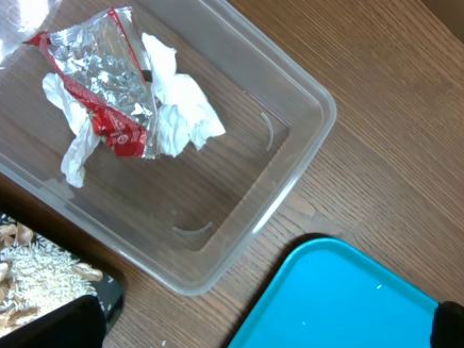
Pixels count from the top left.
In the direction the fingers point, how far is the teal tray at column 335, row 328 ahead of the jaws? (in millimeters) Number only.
194
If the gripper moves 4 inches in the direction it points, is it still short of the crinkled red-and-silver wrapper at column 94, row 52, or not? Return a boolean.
True
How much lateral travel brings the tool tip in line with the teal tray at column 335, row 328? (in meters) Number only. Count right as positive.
0.070
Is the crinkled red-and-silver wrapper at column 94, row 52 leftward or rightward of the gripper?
left
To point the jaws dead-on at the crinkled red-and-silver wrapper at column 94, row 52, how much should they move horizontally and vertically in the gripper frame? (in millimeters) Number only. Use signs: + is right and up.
-139, 52
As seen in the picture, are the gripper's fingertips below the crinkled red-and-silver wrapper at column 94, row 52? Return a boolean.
True
